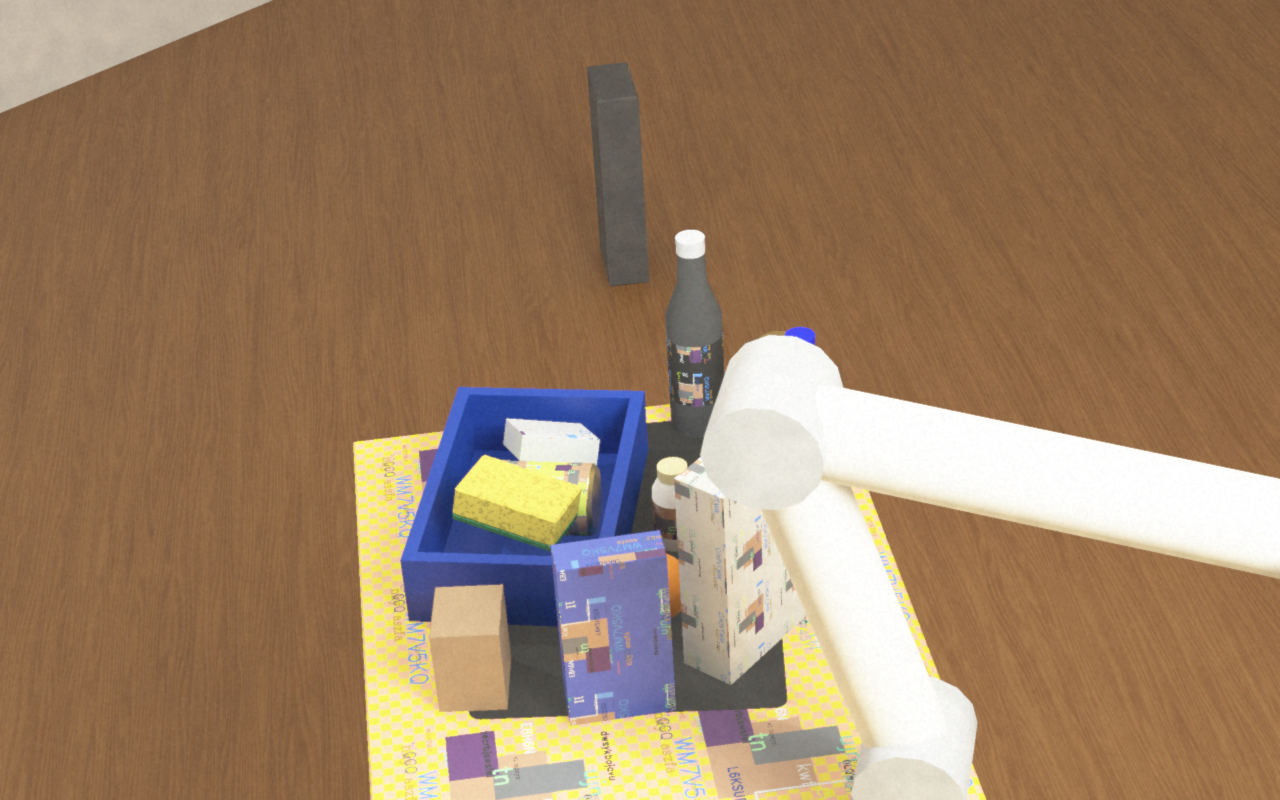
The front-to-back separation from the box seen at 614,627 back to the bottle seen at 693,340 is 0.36 m.
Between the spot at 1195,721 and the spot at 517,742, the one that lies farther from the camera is the spot at 1195,721.
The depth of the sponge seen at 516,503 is 2.13 m.
